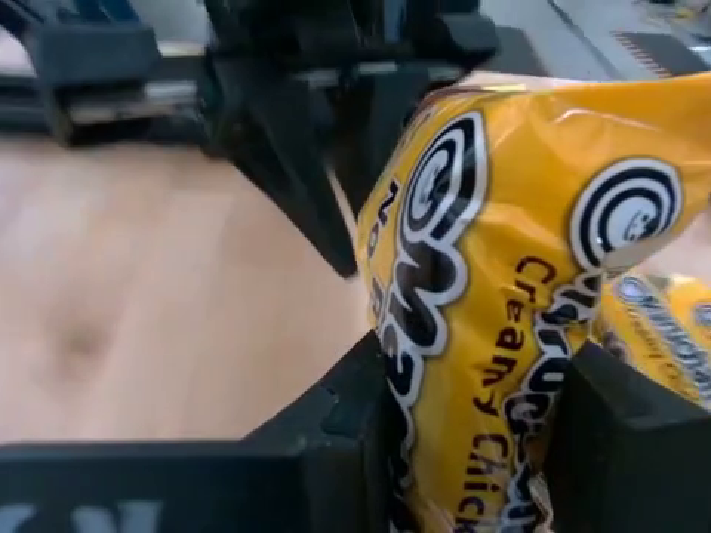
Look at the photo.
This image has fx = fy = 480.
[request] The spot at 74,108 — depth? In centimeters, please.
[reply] Around 16.4 cm
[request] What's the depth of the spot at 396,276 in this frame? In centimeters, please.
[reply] Around 8.3 cm
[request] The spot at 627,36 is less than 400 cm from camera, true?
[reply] Yes
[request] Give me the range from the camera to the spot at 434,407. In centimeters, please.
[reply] Around 7.7 cm
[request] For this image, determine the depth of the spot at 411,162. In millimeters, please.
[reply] Around 86 mm
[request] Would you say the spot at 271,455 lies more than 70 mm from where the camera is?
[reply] No
